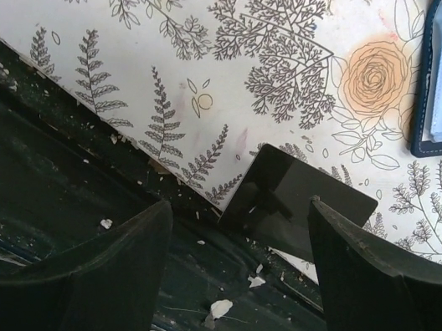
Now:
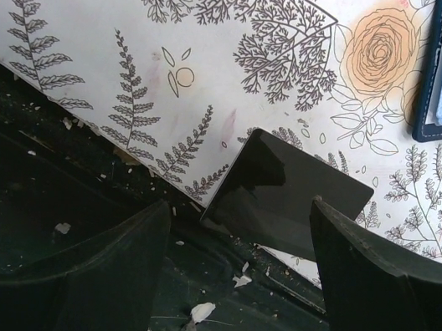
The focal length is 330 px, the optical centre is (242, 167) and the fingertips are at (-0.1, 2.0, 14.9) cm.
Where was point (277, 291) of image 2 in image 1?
[290, 295]
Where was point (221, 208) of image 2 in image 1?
[236, 213]
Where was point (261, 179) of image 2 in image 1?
[271, 188]
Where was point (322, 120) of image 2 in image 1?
[324, 137]
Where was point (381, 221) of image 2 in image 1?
[388, 231]
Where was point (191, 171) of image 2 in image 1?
[210, 179]
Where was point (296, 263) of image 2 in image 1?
[306, 268]
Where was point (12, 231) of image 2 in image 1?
[67, 223]
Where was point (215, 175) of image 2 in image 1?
[231, 183]
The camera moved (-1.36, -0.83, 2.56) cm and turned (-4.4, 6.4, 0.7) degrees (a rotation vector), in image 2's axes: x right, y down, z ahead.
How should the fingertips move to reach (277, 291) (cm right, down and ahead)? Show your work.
Match in image 1: (290, 295)
Lens distortion: small
Without the rotation = (290, 295) rotated by (4.4, -6.4, -0.7) degrees = (253, 265)
Shift in y = 265 - 291 = -26 px
Pixels from centre = 265 - 167 = 98 px
Depth = (focal length · move down - pixels from centre · move ahead) / shift = (330 · (-0.83) - 98 · 2.56) / (-26) = (-273.9 - 250.88) / (-26) = -524.78 / (-26) = 20.2 cm
Right of the camera = (x - centre x) · depth / focal length = (277 - 242) · 20.2 / 330 = 2.1 cm
Down from the camera = (y - centre y) · depth / focal length = (291 - 167) · 20.2 / 330 = 7.6 cm
Offset = (right, down, depth) - fingertips = (2.1, 7.6, 20.2) - (-0.1, 2.0, 14.9) = (2.2, 5.6, 5.3) cm
Is that point where the fingertips would close? no
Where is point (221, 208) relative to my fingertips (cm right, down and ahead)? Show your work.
Match in image 1: (236, 213)
Lens distortion: small
Without the rotation = (236, 213) rotated by (4.4, -6.4, -0.7) degrees = (199, 188)
Shift in x = 199 - 221 = -22 px
Pixels from centre = 199 - 242 = -43 px
Depth = (focal length · move right - pixels from centre · move ahead) / shift = (330 · (-1.36) - (-43) · 2.56) / (-22) = (-448.8 - (-110.08)) / (-22) = -338.72 / (-22) = 15.4 cm
Right of the camera = (x - centre x) · depth / focal length = (221 - 242) · 15.4 / 330 = -1.0 cm
Down from the camera = (y - centre y) · depth / focal length = (208 - 167) · 15.4 / 330 = 1.9 cm
Offset = (right, down, depth) - fingertips = (-1.0, 1.9, 15.4) - (-0.1, 2.0, 14.9) = (-0.9, -0.1, 0.5) cm
Is that point where the fingertips would close? yes
